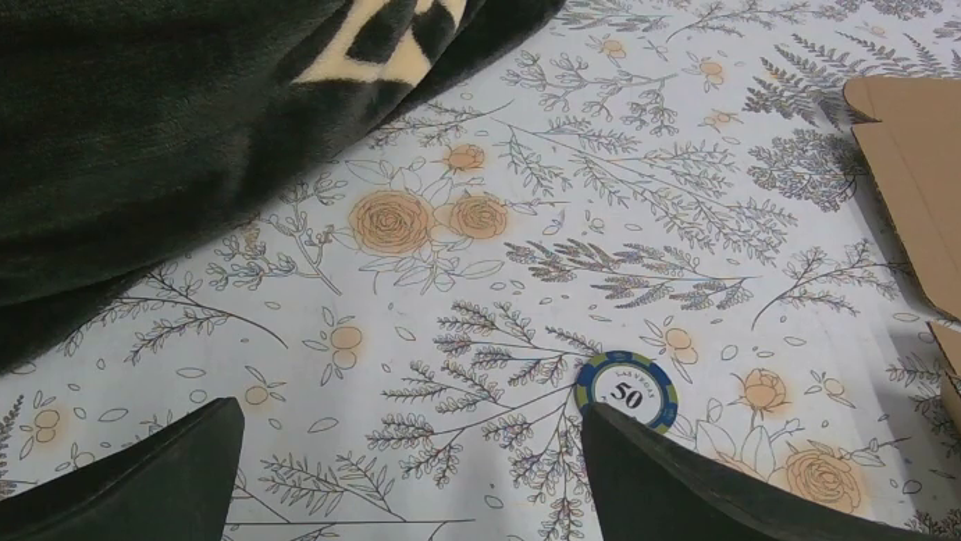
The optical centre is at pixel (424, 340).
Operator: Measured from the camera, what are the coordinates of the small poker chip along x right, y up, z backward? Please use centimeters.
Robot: (7.9, -1.6, -23.6)
